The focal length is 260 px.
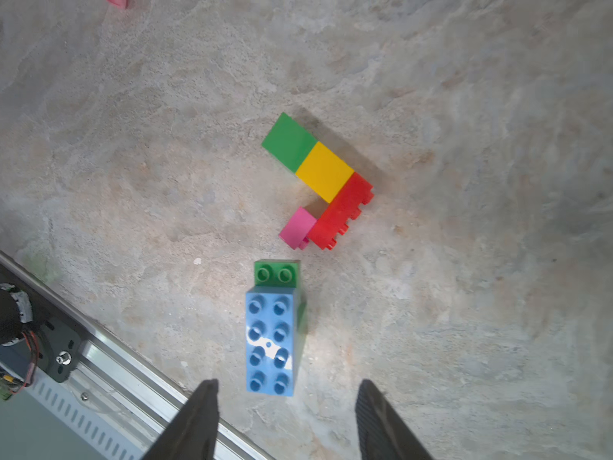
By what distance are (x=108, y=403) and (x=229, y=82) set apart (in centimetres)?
36.7

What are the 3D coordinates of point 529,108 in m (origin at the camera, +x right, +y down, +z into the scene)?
(0.185, -0.094, 0.237)

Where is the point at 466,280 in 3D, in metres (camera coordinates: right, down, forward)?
(0.142, 0.043, 0.242)

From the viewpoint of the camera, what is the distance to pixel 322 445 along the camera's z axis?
0.844 feet

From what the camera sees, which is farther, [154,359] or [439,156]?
[154,359]

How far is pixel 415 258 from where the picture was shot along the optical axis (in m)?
0.246

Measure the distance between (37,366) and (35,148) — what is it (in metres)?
0.252

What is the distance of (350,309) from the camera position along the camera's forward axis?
253 mm

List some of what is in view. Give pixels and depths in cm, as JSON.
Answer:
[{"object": "long blue brick", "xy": [271, 342], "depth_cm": 16.1}]

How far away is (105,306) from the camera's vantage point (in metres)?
0.284

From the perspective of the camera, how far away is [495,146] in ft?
0.784

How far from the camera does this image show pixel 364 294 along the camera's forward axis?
0.251m

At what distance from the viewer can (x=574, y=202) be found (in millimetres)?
233

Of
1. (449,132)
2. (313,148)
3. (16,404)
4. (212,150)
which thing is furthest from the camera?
(16,404)

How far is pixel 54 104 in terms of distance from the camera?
0.289 metres

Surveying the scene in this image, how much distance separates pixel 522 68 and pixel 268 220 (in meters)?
0.249

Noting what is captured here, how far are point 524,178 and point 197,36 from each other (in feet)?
1.099

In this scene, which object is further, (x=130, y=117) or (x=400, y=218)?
(x=130, y=117)
